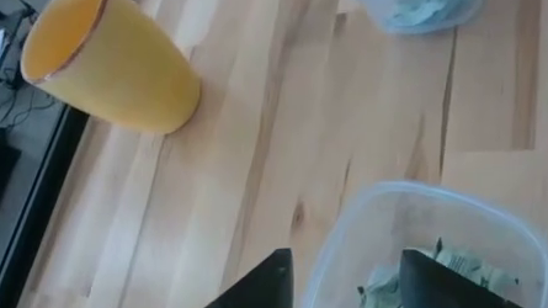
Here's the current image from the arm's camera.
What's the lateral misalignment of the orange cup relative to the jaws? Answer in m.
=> left by 0.143
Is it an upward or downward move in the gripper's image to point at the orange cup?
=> up
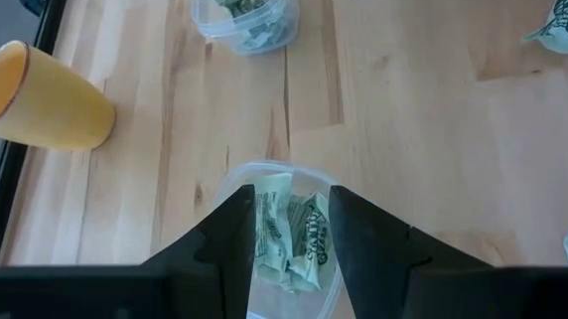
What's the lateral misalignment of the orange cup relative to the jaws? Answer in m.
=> left by 0.204
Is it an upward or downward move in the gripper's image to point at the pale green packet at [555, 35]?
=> up
